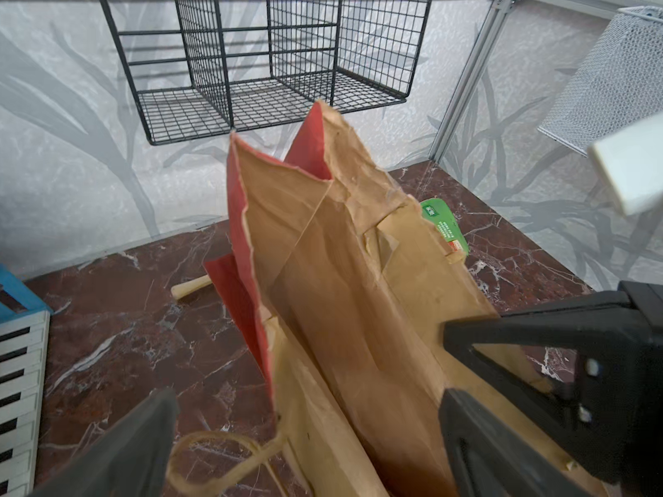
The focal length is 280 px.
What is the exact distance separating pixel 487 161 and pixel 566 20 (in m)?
0.29

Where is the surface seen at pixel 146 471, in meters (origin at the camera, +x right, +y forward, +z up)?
(-0.053, 0.076, -0.060)

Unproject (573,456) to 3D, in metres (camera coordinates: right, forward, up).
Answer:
(0.108, 0.136, -0.088)

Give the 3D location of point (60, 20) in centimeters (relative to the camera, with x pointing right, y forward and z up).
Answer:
(-32.5, 30.3, 25.7)

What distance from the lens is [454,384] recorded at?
6.92 inches

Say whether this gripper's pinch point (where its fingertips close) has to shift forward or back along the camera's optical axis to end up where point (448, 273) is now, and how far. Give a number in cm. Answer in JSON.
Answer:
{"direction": "forward", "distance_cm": 7.6}

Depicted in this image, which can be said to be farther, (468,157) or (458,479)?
(468,157)

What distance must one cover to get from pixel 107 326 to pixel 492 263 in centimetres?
73.4

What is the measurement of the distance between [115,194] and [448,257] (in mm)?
548

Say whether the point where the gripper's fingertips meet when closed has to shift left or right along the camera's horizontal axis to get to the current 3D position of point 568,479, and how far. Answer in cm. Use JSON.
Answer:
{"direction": "right", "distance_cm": 5.9}

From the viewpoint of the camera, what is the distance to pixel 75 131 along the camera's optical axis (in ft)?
1.24

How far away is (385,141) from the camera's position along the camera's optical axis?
2.512 ft

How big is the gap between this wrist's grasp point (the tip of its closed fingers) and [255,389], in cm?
34.7

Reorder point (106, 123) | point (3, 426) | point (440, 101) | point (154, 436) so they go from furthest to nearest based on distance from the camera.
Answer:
point (440, 101) > point (106, 123) > point (3, 426) > point (154, 436)

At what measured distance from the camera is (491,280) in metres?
0.60

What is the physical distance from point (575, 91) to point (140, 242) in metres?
0.84

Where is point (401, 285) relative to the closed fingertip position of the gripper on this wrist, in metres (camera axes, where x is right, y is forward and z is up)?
(0.052, 0.087, 0.028)

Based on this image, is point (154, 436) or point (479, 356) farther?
point (479, 356)

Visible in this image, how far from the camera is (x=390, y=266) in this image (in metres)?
0.18

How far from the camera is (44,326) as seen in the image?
0.38 m

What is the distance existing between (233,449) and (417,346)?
12.24 inches

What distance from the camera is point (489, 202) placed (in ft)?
2.73

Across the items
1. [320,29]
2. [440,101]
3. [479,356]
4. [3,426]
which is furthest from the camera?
[440,101]

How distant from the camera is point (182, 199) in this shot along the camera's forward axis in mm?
541

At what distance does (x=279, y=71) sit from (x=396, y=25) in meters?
0.26

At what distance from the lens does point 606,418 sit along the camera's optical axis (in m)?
0.13

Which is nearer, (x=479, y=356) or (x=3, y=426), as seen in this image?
(x=479, y=356)
